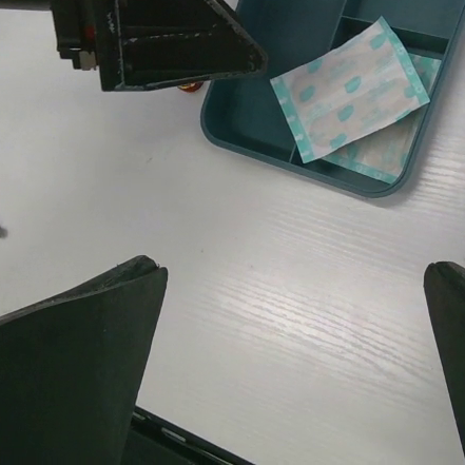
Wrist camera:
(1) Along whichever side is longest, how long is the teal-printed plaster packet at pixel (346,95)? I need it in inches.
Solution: around 3.4 in
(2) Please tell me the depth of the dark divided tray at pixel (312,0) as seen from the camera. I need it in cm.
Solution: 33.3 cm, roughly.
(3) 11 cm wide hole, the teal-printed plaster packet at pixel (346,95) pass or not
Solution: Yes
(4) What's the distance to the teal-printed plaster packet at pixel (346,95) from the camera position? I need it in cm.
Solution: Somewhere near 29.2 cm.
